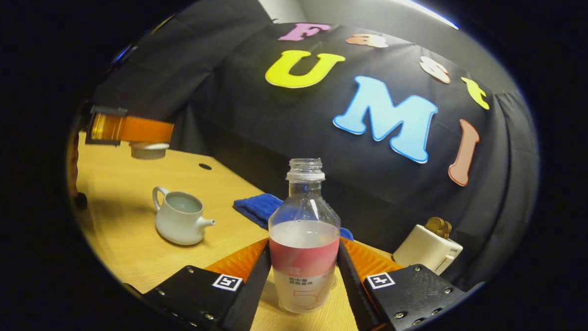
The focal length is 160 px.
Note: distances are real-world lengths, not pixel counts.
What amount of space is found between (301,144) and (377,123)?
0.863ft

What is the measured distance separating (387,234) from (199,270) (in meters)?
0.551

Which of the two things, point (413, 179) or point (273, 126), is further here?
point (273, 126)

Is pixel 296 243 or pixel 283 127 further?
pixel 283 127

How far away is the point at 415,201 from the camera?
38.5cm

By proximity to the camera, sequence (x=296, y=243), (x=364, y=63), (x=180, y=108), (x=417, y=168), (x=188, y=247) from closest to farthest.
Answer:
1. (x=296, y=243)
2. (x=188, y=247)
3. (x=417, y=168)
4. (x=364, y=63)
5. (x=180, y=108)

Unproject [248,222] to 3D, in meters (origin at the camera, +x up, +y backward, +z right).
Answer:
(-0.160, -0.358, -0.116)

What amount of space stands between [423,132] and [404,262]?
0.468 meters

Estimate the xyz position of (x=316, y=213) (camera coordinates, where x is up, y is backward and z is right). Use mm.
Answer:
(-39, -107, 16)

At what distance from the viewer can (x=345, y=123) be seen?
46.6cm

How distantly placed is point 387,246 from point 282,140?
57.4cm

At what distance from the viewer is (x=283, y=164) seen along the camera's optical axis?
536 millimetres

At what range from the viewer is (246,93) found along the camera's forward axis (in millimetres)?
589

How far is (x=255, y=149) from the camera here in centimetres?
57.3

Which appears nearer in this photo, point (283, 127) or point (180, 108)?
point (283, 127)

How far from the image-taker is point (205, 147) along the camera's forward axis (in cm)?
67.7

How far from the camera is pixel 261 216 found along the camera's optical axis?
1.188ft

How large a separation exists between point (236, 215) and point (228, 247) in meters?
0.140

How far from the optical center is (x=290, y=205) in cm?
11.4

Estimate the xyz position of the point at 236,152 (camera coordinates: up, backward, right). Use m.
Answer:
(0.062, -0.605, -0.231)

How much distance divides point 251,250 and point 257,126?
530 mm

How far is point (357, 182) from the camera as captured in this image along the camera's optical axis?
45.3 centimetres

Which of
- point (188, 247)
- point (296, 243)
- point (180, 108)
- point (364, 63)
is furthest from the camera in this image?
point (180, 108)
